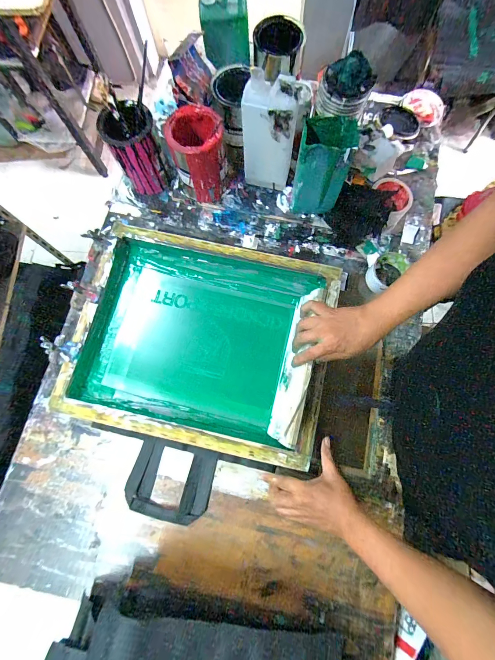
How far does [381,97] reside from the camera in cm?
72.5

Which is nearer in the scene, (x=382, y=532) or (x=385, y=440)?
(x=382, y=532)

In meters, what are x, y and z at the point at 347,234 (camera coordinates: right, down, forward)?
(0.227, -0.219, 0.644)

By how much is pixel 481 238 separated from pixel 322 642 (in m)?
0.663

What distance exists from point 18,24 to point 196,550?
1.817 m

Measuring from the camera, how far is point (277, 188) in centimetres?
65.8

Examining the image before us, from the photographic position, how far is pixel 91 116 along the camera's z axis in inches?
61.53

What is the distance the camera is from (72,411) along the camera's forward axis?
54.6 cm

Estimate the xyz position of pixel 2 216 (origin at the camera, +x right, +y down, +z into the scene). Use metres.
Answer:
(-0.926, -0.431, 1.111)

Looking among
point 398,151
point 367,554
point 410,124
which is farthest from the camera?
point 410,124

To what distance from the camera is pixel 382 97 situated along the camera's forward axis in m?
0.724

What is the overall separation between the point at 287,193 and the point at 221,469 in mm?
610

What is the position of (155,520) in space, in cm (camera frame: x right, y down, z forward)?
(-16.9, 34.8, 53.9)

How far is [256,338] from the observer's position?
24.32 inches

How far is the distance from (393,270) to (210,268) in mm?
407

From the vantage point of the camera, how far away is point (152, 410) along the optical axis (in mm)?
583

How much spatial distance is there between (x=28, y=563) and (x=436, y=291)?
2.722 feet

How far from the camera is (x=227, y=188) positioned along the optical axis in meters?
0.672

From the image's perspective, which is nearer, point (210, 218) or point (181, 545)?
point (181, 545)

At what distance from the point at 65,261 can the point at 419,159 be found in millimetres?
1559

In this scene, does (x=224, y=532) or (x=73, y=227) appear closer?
(x=224, y=532)

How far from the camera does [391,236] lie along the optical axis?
0.645 m

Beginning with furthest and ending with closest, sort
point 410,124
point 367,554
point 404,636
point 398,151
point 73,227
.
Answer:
point 73,227 > point 410,124 > point 398,151 > point 404,636 > point 367,554
